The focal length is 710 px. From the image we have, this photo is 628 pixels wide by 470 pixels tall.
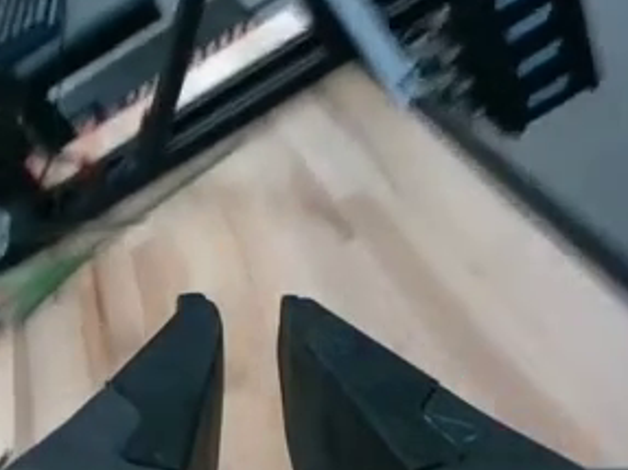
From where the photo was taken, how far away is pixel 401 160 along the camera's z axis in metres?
0.576

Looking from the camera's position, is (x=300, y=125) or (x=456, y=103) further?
(x=456, y=103)

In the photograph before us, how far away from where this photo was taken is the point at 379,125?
616 mm

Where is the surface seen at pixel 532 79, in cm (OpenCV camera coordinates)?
(22.4, -16.4, 78.4)

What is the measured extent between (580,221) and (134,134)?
464mm

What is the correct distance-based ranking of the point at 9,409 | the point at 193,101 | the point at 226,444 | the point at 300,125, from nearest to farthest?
1. the point at 226,444
2. the point at 9,409
3. the point at 300,125
4. the point at 193,101

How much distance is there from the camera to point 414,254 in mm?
504

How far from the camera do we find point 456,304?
1.526 feet

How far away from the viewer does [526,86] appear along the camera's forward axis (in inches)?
30.90

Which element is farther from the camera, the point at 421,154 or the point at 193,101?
the point at 193,101

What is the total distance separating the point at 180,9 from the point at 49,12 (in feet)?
1.444

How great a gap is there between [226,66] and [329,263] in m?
0.346

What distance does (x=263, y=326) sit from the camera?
1.677 feet

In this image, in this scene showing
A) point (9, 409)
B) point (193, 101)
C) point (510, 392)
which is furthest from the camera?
point (193, 101)

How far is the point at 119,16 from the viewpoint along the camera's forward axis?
3.084ft

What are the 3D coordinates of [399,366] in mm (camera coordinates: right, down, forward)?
(9, 15, 84)

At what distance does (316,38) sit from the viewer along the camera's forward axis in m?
0.690

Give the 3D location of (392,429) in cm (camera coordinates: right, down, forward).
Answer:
(0.7, 1.8, 6.8)

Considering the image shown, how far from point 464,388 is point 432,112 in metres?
0.258

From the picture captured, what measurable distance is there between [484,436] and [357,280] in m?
0.440

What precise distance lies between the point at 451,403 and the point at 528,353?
1.203 ft

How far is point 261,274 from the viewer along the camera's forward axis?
54.9 cm

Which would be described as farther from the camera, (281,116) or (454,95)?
(454,95)
